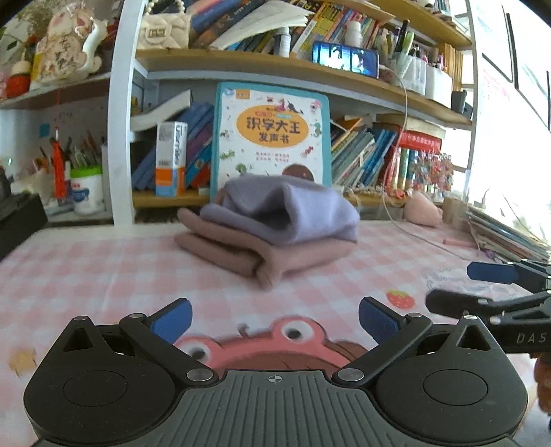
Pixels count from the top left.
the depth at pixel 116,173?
about 15.2 in
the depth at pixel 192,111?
about 18.4 in
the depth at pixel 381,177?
about 25.7 in
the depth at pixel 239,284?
about 11.3 in
